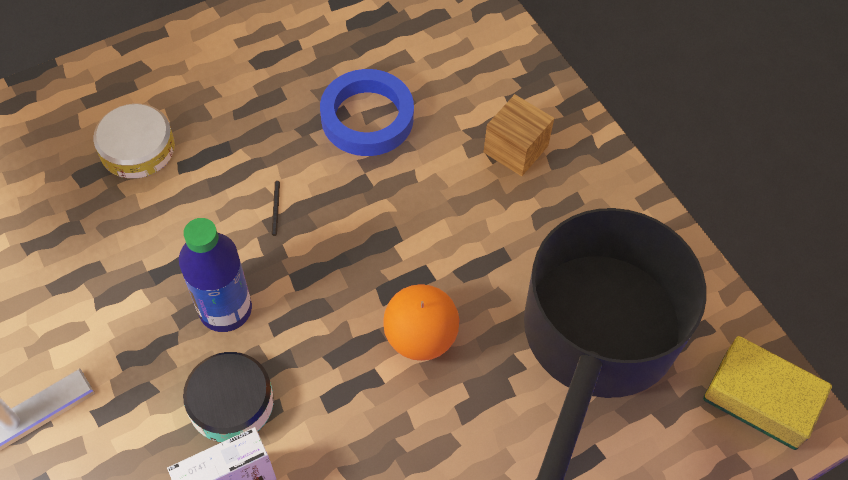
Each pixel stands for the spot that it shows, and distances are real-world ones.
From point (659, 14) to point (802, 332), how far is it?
79.0 cm

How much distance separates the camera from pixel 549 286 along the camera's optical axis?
1.094 m

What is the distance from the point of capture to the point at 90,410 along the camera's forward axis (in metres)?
1.018

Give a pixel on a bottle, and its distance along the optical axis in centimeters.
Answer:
(214, 277), 96.7 centimeters

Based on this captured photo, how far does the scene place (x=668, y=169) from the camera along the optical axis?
2060 mm

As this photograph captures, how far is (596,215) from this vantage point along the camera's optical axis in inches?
41.02

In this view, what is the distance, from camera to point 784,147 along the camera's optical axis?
2093 millimetres

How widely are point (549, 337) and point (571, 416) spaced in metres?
0.099

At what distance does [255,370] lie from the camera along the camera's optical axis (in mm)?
1006

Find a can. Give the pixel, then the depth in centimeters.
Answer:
[228, 395], 99.2 centimeters

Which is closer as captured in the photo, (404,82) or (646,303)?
(646,303)

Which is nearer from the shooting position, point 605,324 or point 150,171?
point 605,324

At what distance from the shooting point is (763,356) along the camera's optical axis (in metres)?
1.022

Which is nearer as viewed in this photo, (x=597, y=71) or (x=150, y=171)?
(x=150, y=171)

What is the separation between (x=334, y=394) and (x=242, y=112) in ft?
1.222

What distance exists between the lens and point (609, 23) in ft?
7.382

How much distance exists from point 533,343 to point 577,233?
12.3cm

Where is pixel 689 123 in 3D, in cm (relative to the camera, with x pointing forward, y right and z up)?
(211.8, 54.9, 24.1)

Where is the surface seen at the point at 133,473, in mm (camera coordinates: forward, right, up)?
(988, -280, -225)
